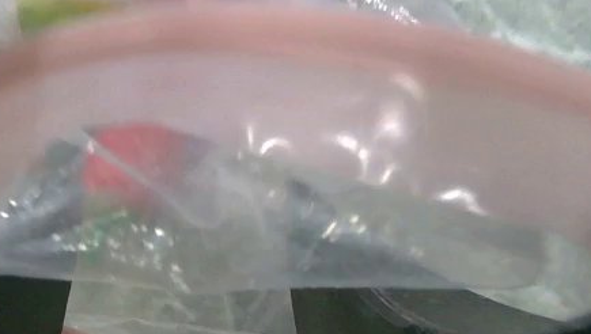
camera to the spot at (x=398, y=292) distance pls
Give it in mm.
I'd say 85 mm.
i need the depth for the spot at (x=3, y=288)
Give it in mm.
Estimated at 88 mm.
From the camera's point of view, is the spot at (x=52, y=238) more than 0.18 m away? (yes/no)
no
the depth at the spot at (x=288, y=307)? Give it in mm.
189 mm, roughly.
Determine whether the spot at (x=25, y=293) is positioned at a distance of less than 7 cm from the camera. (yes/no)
no
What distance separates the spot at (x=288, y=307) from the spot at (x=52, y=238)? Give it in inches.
Around 3.6 in, point to point.
